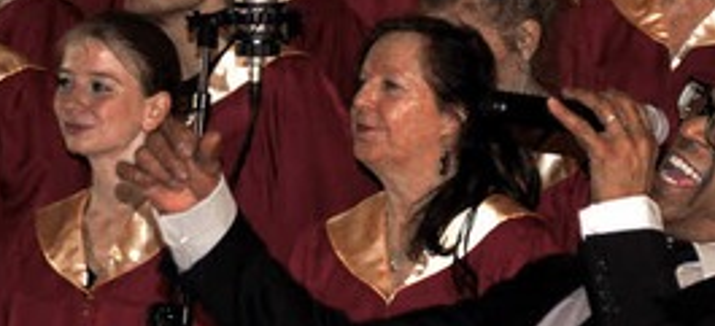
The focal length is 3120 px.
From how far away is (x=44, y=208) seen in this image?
21.4ft

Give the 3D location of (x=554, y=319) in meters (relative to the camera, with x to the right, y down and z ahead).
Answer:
(0.27, 0.22, 4.30)

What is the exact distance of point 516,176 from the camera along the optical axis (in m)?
6.03

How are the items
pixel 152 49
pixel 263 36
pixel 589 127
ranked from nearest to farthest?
pixel 589 127 < pixel 263 36 < pixel 152 49

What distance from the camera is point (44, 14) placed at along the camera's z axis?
7.63m

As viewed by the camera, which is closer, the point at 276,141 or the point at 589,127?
the point at 589,127

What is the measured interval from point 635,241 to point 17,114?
334cm

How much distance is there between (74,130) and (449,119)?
839mm

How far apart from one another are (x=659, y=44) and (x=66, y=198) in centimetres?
136

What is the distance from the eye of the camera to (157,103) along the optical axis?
624cm

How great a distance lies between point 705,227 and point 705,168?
0.08 metres

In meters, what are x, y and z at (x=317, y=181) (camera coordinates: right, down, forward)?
(-0.09, 0.04, 6.76)

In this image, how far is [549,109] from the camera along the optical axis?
4040mm

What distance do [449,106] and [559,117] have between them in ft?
6.11

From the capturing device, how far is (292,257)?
20.2 feet

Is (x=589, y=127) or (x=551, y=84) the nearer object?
(x=589, y=127)

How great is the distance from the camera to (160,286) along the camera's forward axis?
6.29 m

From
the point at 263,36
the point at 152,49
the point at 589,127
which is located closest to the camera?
the point at 589,127

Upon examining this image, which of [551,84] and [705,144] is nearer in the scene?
[705,144]

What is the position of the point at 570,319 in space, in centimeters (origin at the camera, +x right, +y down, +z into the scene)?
(29, 22, 429)

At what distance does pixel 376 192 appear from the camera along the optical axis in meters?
6.63

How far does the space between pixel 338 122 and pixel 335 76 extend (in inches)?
23.9

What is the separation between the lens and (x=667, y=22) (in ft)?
22.8
